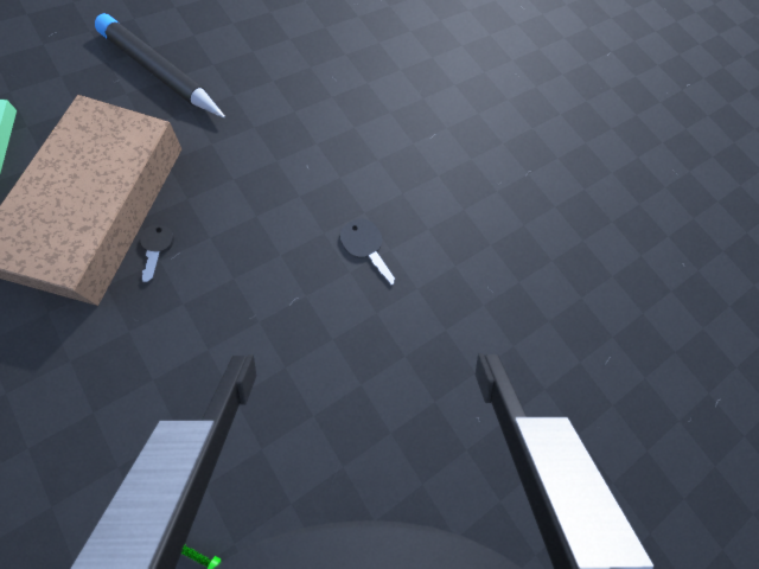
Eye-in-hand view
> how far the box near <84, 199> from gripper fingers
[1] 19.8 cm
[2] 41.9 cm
[1]
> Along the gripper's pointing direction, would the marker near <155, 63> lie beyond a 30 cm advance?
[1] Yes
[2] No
[2]
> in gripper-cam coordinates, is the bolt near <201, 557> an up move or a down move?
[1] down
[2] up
[1]
